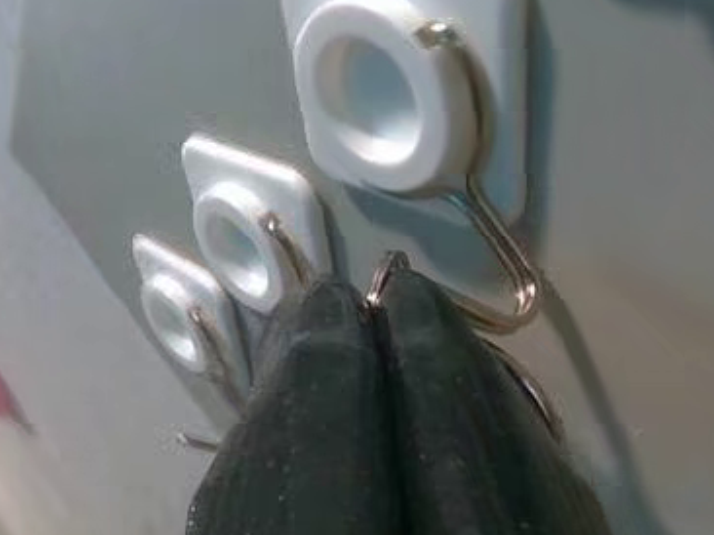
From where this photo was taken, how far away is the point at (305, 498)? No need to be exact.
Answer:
6 cm.
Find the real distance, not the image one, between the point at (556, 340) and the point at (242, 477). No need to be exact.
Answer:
6 cm.
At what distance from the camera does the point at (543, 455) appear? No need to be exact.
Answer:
7 cm.
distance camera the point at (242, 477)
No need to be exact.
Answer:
6 cm.
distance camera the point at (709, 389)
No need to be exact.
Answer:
10 cm.
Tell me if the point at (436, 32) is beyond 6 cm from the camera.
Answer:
Yes.
